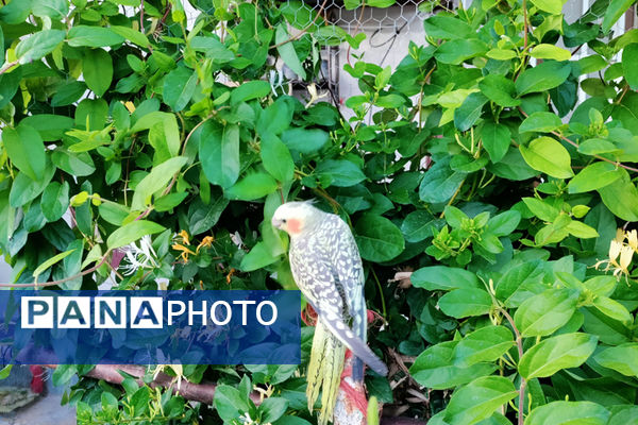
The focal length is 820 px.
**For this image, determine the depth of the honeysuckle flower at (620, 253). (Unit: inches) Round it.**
31 in

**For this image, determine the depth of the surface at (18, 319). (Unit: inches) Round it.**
37 in

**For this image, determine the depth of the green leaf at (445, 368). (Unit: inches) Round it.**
29 in

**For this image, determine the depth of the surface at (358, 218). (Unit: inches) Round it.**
34 in

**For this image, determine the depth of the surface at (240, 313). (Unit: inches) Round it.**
35 in

